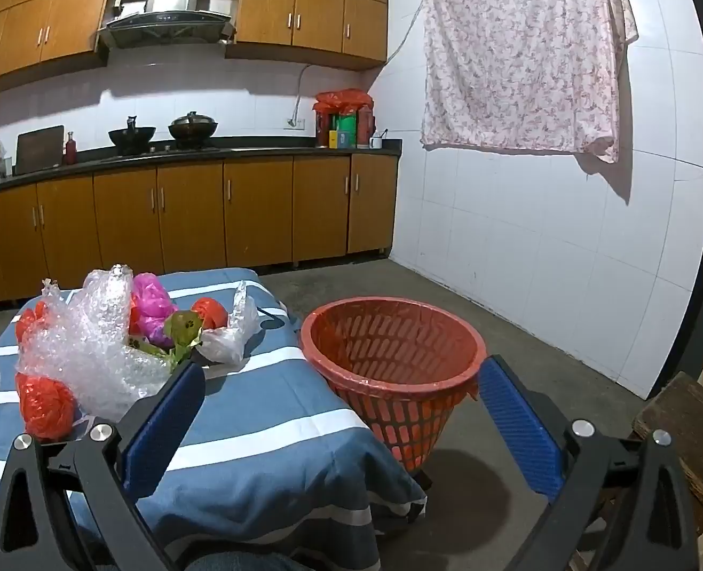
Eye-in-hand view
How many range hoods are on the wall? One.
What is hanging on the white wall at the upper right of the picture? A pink and white patterned cloth.
whether pixel (207, 310) is farther from the viewer than the red basket @ (392, 357) No.
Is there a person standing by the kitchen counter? No, nobody is there.
